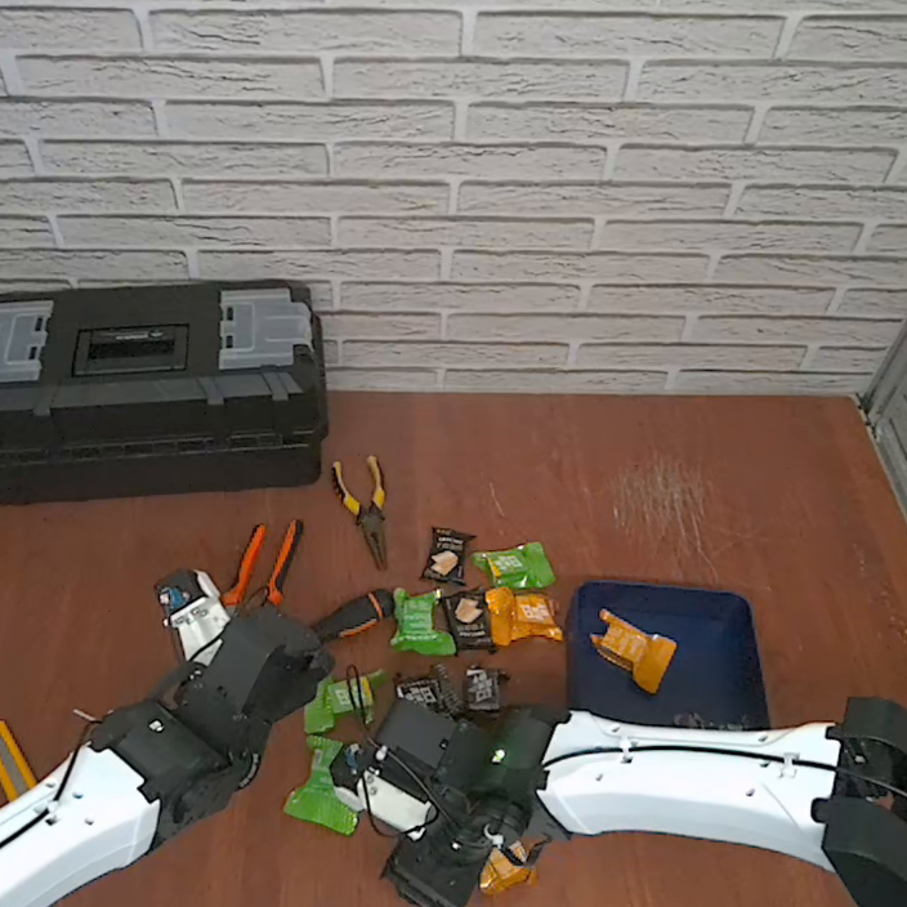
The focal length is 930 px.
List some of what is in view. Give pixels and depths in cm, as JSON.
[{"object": "black plastic toolbox", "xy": [110, 391], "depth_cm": 98.9}, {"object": "yellow handled pliers", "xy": [380, 491], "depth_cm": 111.5}]
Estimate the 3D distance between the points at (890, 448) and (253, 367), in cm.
85.7
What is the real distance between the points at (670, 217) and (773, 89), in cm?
16.7
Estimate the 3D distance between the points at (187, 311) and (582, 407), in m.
0.520
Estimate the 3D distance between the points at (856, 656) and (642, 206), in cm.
54.5
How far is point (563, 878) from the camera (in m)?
0.853
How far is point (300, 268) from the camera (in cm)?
112.3
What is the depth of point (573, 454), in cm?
117.6
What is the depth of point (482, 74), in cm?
93.6
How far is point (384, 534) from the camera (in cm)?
109.2
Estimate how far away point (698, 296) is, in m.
1.158
